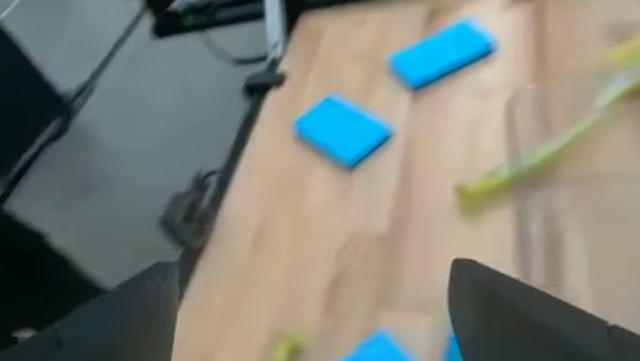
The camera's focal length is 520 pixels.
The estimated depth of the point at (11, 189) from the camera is 228.2 centimetres.
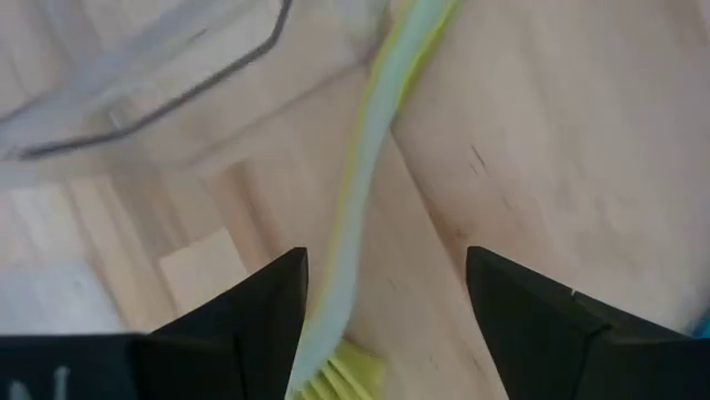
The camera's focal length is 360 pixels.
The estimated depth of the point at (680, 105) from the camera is 15.5 centimetres.
